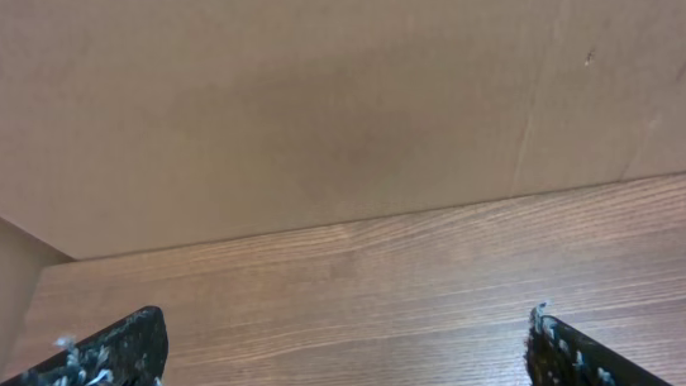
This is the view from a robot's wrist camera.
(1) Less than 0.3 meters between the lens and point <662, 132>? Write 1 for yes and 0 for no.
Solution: 0
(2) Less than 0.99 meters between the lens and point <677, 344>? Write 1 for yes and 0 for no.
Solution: 1
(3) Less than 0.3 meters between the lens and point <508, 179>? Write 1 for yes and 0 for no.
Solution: 0
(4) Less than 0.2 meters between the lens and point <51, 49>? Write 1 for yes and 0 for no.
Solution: 0
